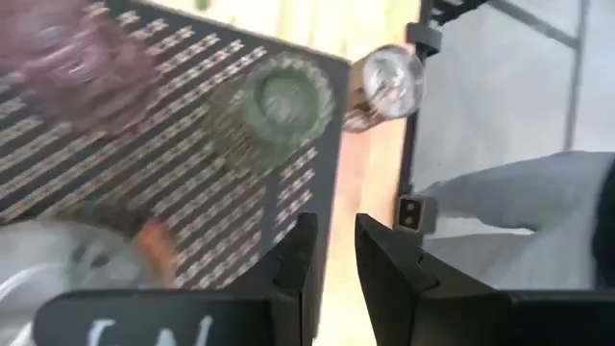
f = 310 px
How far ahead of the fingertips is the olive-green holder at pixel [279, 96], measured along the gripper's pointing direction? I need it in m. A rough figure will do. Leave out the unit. 0.05
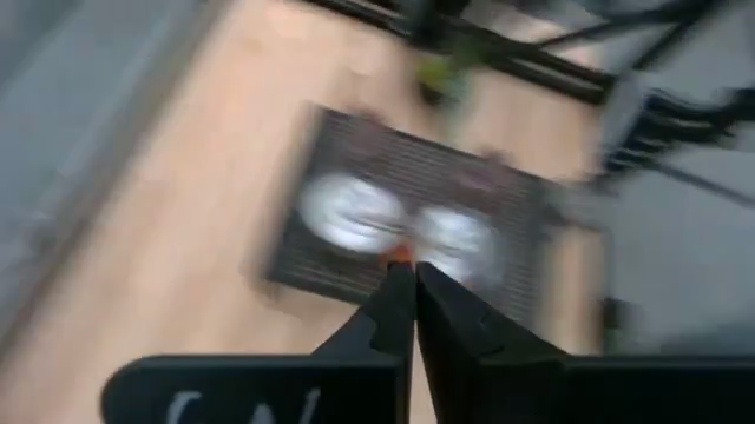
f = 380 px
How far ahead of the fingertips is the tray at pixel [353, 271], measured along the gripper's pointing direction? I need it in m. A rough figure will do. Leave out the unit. 0.26
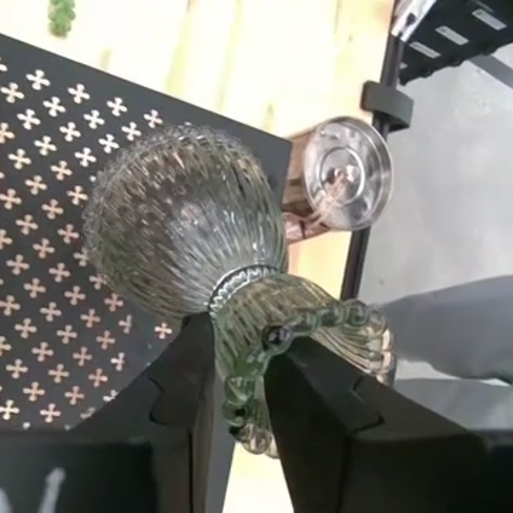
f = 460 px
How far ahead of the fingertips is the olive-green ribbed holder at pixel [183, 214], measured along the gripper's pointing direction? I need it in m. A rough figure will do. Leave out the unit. 0.02
